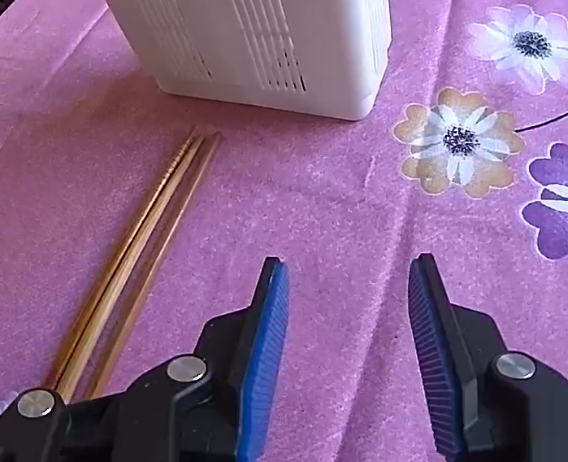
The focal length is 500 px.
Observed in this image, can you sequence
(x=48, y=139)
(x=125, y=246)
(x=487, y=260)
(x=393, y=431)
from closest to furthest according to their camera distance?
(x=393, y=431) → (x=487, y=260) → (x=125, y=246) → (x=48, y=139)

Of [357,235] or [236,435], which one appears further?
[357,235]

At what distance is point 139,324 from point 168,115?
0.403 ft

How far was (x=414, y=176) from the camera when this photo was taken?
0.732 feet

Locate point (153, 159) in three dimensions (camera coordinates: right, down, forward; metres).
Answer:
(-0.071, -0.037, 0.265)

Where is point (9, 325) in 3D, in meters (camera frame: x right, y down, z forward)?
(-0.146, 0.055, 0.236)

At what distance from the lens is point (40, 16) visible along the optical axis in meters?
0.383

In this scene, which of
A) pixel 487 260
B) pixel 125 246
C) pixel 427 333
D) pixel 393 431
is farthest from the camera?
pixel 125 246

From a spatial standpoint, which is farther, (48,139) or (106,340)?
(48,139)

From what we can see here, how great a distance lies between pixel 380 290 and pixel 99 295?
131 millimetres

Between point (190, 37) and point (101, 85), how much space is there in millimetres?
112

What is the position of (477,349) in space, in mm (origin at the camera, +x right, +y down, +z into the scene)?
(35, 23, 86)

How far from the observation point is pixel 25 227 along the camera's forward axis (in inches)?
10.41

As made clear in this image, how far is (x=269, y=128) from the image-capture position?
0.257 metres

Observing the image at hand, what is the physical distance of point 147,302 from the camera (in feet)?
0.736

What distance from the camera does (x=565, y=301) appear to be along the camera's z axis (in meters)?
0.179

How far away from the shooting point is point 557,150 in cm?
21.1

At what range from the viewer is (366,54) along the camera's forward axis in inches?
8.11

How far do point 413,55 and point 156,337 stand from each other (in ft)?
0.648

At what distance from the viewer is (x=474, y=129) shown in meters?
0.227

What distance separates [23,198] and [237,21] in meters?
0.172

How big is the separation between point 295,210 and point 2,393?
179 millimetres

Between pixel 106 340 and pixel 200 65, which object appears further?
pixel 200 65
